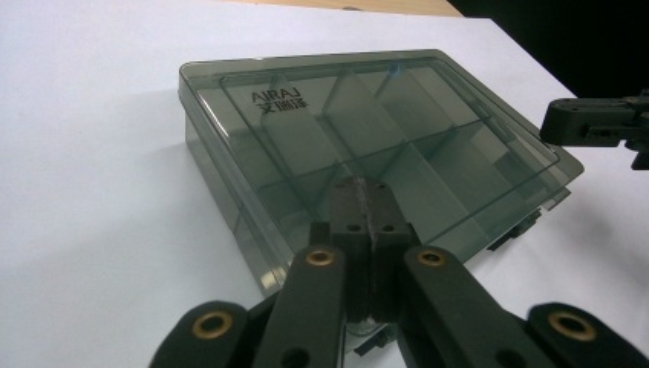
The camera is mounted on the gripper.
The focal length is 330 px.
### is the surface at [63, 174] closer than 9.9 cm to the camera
No.

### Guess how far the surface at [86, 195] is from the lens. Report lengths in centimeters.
14 cm.

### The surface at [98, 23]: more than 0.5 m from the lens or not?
No.

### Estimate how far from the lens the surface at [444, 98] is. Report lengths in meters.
0.24 m.

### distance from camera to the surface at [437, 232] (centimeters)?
17 cm.

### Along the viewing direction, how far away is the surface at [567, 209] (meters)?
0.28 m.

